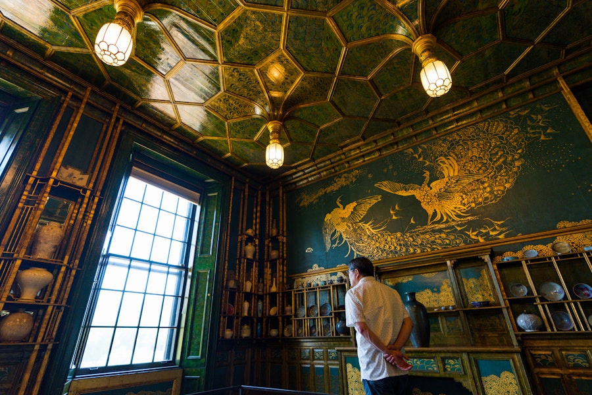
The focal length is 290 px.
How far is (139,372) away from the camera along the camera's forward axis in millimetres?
4254

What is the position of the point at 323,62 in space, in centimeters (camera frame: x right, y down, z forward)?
(38, -190, 414)

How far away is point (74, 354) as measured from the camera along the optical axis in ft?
11.8

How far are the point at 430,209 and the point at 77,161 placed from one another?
5327 millimetres

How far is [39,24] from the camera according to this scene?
140 inches

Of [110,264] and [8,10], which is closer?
[8,10]

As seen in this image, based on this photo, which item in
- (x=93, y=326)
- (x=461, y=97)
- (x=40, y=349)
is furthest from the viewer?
(x=461, y=97)

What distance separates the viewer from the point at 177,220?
5.74 m

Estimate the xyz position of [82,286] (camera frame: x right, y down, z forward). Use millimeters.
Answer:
(-2684, 1112, 3709)

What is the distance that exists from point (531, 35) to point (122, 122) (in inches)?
238

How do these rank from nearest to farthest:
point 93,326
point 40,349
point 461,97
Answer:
point 40,349
point 93,326
point 461,97

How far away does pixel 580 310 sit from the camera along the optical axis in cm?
333

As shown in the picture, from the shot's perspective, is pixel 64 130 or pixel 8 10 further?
pixel 64 130

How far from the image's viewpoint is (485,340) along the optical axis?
3.83 meters

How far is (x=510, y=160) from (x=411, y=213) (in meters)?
1.63

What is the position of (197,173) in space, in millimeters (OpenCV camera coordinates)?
(-1986, -485, 5957)

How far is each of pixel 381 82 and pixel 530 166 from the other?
2.48 m

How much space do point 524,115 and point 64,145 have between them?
6.66 m

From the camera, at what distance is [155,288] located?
16.3ft

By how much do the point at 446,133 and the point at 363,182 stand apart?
1.67 metres

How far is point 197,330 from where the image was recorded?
5016 mm

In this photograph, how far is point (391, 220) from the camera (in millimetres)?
5176

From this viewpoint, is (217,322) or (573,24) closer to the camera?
(573,24)
